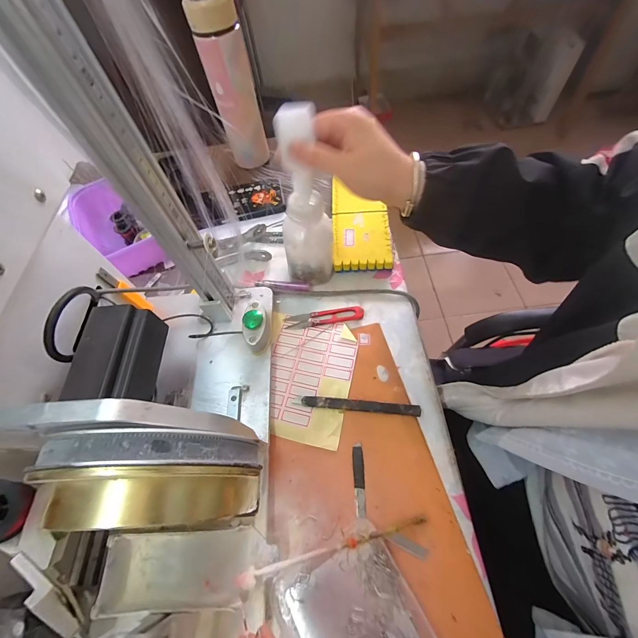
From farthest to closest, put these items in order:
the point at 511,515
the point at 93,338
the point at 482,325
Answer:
the point at 482,325, the point at 511,515, the point at 93,338

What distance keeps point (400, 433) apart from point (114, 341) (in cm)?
28.6

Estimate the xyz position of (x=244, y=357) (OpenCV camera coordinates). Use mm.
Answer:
(-88, 45, 357)

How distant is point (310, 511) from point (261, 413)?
0.348 feet

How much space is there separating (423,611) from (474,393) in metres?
0.20

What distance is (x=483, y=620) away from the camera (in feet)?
0.80

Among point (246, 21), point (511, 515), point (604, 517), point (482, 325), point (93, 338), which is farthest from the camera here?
point (246, 21)

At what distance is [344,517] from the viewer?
0.29 metres

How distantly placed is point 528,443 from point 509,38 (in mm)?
1931

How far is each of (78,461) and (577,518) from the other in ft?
1.11

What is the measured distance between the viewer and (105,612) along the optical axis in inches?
9.08

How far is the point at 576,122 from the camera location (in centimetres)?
167.9

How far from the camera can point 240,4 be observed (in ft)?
3.97

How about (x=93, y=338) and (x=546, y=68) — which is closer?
(x=93, y=338)

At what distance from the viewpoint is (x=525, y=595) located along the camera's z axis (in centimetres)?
29.6

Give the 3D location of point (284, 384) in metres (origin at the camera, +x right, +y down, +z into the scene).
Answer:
(-0.041, 0.077, 0.353)

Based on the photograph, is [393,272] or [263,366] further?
[393,272]

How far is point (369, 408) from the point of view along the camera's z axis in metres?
0.33

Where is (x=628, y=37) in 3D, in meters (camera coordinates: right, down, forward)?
(1.341, -1.222, 1.304)

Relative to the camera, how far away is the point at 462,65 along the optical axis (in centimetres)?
155.9

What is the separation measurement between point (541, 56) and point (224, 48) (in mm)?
1840

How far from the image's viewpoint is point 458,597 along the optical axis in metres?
0.25

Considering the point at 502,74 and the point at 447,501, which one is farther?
the point at 502,74
